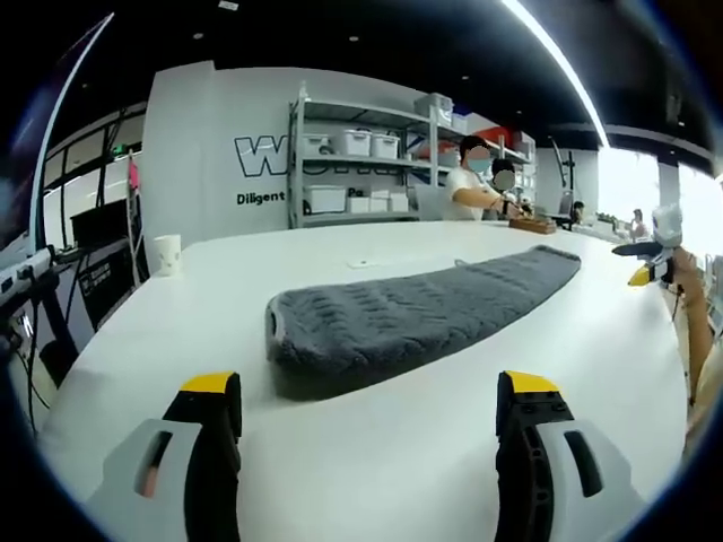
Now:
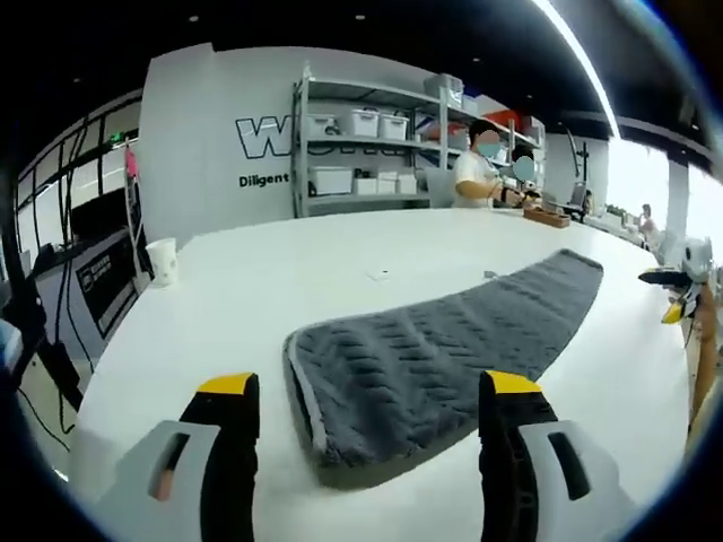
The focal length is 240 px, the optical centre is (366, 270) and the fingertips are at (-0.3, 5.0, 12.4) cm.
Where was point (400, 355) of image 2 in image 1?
[363, 307]
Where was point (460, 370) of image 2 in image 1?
[414, 318]
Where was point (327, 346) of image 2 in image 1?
[303, 303]
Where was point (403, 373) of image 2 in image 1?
[363, 318]
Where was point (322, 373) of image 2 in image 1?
[296, 318]
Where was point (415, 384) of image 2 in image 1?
[371, 325]
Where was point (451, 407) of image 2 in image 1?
[400, 336]
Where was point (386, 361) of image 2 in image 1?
[350, 311]
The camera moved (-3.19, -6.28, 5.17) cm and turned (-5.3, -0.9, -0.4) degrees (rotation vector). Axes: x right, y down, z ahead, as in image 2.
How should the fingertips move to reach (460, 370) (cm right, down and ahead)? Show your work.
Match in image 1: (414, 318)
Lens distortion: too large to triangulate
Depth by eye ≈ 18.8 cm
Right of the camera ≈ 8.3 cm
Down from the camera ≈ 8.9 cm
Offset = (right, down, depth) - fingertips = (8.3, 8.9, 18.8) - (-0.3, 5.0, 12.4) = (8.6, 3.9, 6.4) cm
Between the fingers? no
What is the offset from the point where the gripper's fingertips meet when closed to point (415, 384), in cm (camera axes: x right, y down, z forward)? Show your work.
Match in image 1: (371, 325)
Lens distortion: too large to triangulate
Depth by eye ≈ 17.6 cm
Right of the camera ≈ 3.9 cm
Down from the camera ≈ 9.3 cm
Offset = (right, down, depth) - fingertips = (3.9, 9.3, 17.6) - (-0.3, 5.0, 12.4) = (4.2, 4.3, 5.2) cm
Between the fingers? no
